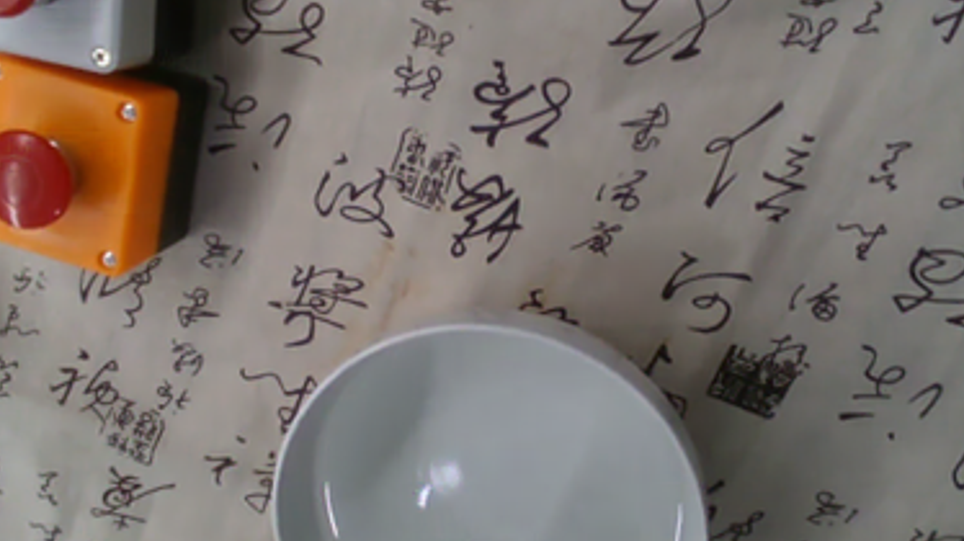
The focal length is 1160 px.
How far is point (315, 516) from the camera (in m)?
0.518
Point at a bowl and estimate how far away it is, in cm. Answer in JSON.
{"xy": [496, 470], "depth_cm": 53.5}
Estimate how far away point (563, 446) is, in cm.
52.5
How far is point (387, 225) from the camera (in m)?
0.529
